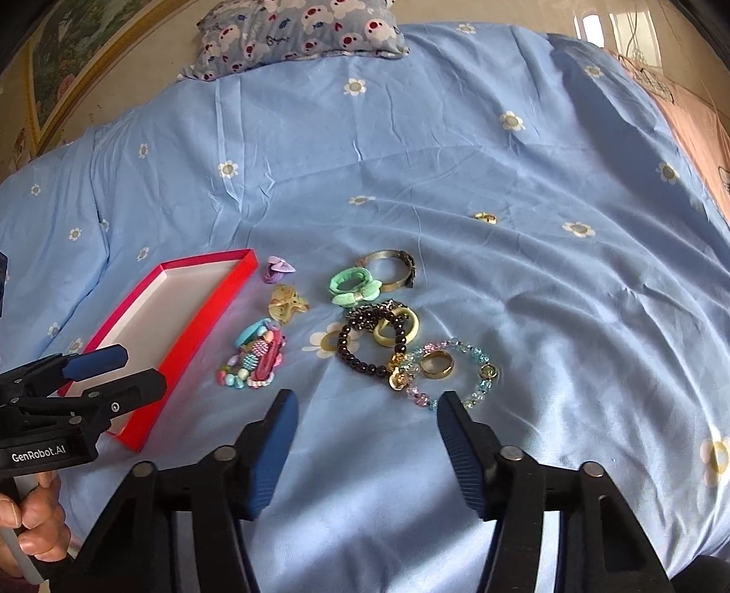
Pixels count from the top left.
Query: Is it the surface at 488,431 or the surface at 575,193 that's farther from the camera?
Result: the surface at 575,193
Query: hey which is further back, the surface at 122,213 or the surface at 549,187
Result: the surface at 122,213
Query: quick q: the surface at 573,341 under 4.7 in from the cam?
Result: no
Query: Give me the depth of the surface at 119,245. Use inches. A rough figure will do.
Result: approximately 27 in
Query: How distant is the surface at 573,341 from the surface at 488,431, in inches? A rough figure will do.
Result: approximately 6 in
Query: For this image, determine the depth of the surface at 220,181. Use inches. A rough figure will do.
Result: approximately 22 in
Query: Find the real distance, not the image one, between the surface at 575,193 and the surface at 122,213. Use inches. A rough figure will do.
Result: approximately 44 in
